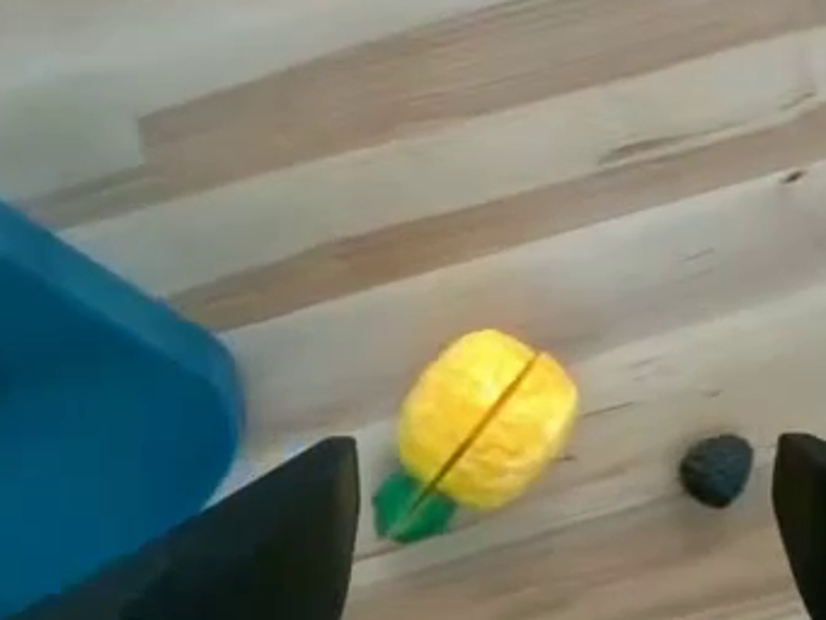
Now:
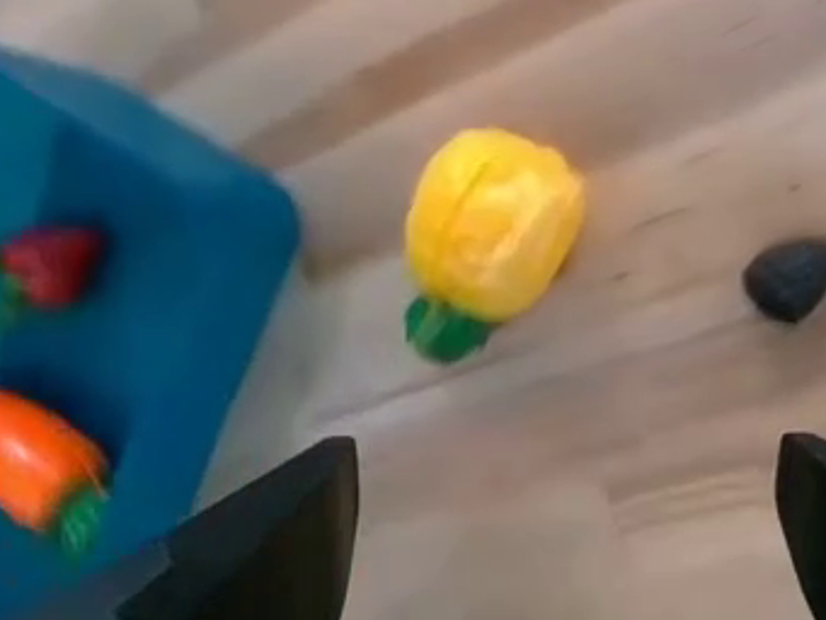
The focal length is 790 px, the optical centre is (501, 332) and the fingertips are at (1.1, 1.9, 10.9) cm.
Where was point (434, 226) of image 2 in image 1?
[459, 429]
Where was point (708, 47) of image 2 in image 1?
[662, 273]
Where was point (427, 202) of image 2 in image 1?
[447, 401]
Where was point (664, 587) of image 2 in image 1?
out of view
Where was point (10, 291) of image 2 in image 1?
out of view
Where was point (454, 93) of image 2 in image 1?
[432, 278]
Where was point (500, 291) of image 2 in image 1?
[508, 490]
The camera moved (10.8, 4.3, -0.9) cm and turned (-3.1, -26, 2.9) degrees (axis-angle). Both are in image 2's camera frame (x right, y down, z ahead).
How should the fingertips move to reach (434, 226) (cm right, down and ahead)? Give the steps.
Match in image 1: (459, 429)
Lens distortion: small
Without the rotation = (459, 429) rotated by (3.1, 26, -2.9) degrees = (839, 384)
Shift in x = 839 − 434 = 405 px
Pixels from centre = 839 − 501 = 338 px
Depth = (focal length × move right − pixels from centre × move ahead) / shift = (790 × 10.8 − 338 × (-0.9)) / 405 = (8532 − (-304.2)) / 405 = 8836.2 / 405 = 21.8 cm
Right of the camera = (x − centre x) × depth / focal length = (434 − 501) × 21.8 / 790 = -1.8 cm
Down from the camera = (y − centre y) × depth / focal length = (226 − 332) × 21.8 / 790 = -2.9 cm
Offset = (right, down, depth) − fingertips = (-1.8, -2.9, 21.8) − (1.1, 1.9, 10.9) = (-2.9, -4.8, 10.9) cm
Would the fingertips close on that exact spot? no
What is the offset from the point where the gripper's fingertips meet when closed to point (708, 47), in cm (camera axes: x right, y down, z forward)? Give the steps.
Match in image 1: (662, 273)
Lens distortion: small
Without the rotation = (662, 273) rotated by (3.1, 26, -2.9) degrees = (1105, 189)
Shift in x = 1105 − 708 = 397 px
Pixels from centre = 1105 − 501 = 604 px
Depth = (focal length × move right − pixels from centre × move ahead) / shift = (790 × 10.8 − 604 × (-0.9)) / 397 = (8532 − (-543.6)) / 397 = 9075.6 / 397 = 22.9 cm
Right of the camera = (x − centre x) × depth / focal length = (708 − 501) × 22.9 / 790 = 6.0 cm
Down from the camera = (y − centre y) × depth / focal length = (47 − 332) × 22.9 / 790 = -8.3 cm
Offset = (right, down, depth) − fingertips = (6.0, -8.3, 22.9) − (1.1, 1.9, 10.9) = (4.9, -10.2, 12.0) cm
Would the fingertips close on that exact spot? no
